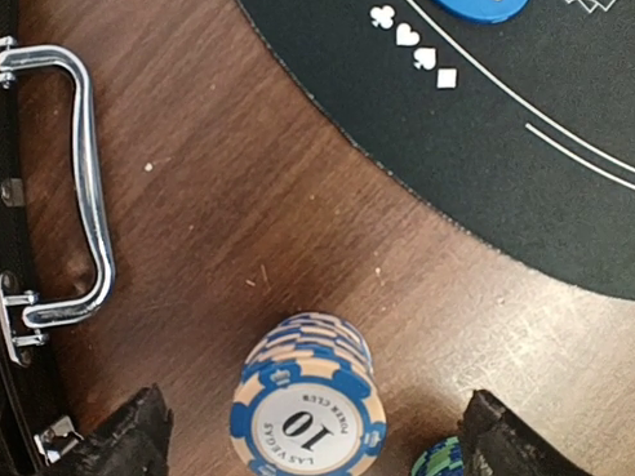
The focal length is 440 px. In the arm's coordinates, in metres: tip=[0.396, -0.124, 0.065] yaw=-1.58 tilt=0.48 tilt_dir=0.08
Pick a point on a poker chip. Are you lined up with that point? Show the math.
Poker chip: at (440, 468)
Going straight down, the gripper lands at: (315, 408)
Gap right in the image: about 0.044 m
Gap up in the image: about -0.045 m
Image right, in the arm's axes = (cos(yaw), sin(yaw)) = (cos(-1.58), sin(-1.58)) = (-0.009, -1.000)
Image up, in the arm's axes = (-sin(yaw), cos(yaw)) = (1.000, -0.009)
Move = gap right * image right + gap up * image up = 0.044 * (-0.009, -1.000) + (-0.045) * (1.000, -0.009) = (-0.045, -0.044) m
Goal = tip + move = (0.396, -0.124) + (-0.045, -0.044) = (0.351, -0.168) m
Length of the move = sqrt((-0.045)^2 + (-0.044)^2) = 0.063 m
Lined up (within 0.02 m)? 0.063 >= 0.02, so no
